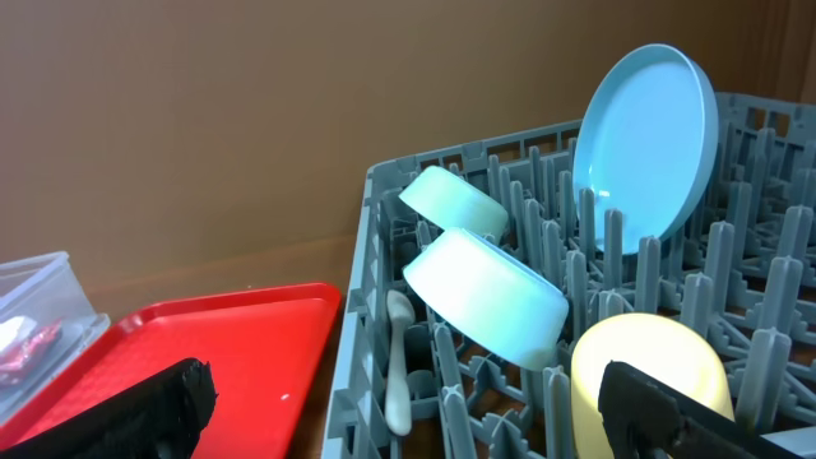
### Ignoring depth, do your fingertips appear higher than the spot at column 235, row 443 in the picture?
Yes.

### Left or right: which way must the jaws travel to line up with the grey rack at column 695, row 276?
Right.

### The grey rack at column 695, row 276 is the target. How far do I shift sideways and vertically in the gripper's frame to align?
Right 173 mm and down 56 mm.

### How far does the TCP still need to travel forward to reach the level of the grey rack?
140 mm.

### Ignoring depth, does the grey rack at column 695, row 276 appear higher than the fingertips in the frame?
Yes.

